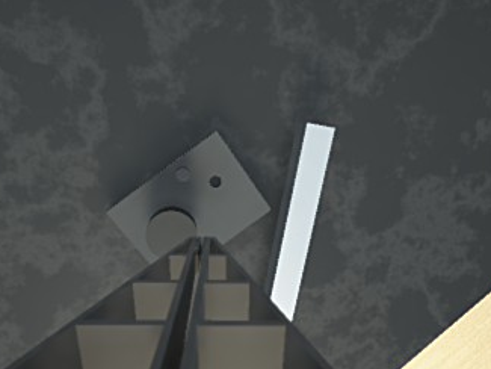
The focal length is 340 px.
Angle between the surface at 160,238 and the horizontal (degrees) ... 0°
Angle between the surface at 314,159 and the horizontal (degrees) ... 0°
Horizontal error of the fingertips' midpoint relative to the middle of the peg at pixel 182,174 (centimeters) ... 2 centimeters
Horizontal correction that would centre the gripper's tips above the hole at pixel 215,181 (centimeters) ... 2 centimeters
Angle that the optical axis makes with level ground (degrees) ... 77°
